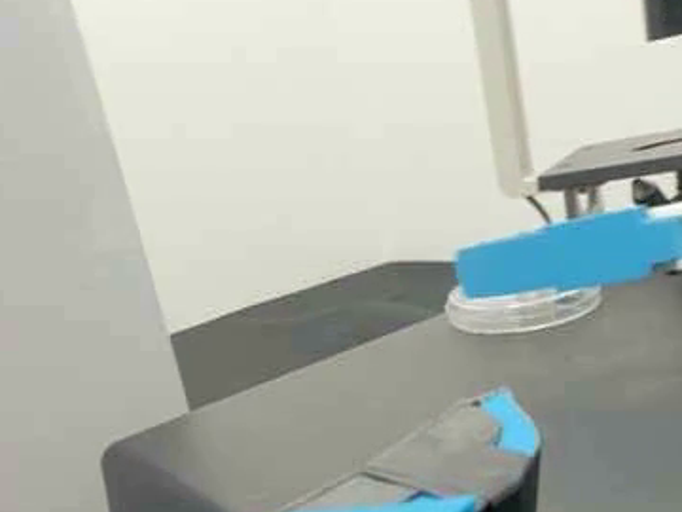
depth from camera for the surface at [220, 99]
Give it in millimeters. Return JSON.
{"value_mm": 1248}
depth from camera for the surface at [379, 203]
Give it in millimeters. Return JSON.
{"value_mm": 1396}
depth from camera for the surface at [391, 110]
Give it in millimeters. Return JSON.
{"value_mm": 1335}
